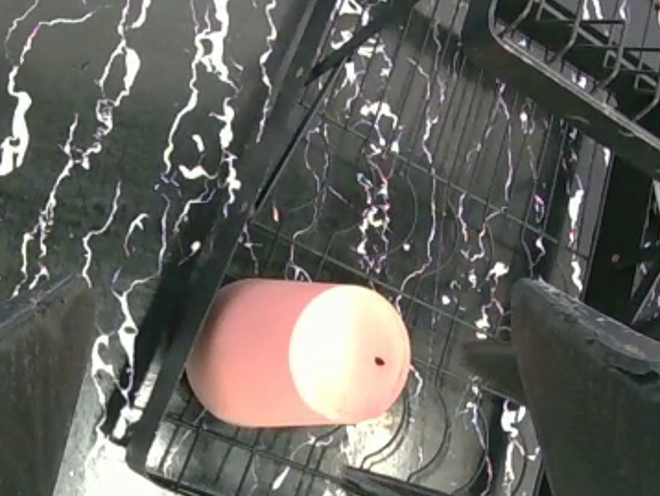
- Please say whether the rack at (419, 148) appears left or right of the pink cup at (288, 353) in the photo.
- Right.
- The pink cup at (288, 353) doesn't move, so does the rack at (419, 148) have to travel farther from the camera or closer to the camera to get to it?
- Closer.
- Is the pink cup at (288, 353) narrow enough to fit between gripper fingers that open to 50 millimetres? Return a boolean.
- False
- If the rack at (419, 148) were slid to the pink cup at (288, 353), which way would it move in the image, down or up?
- Down.
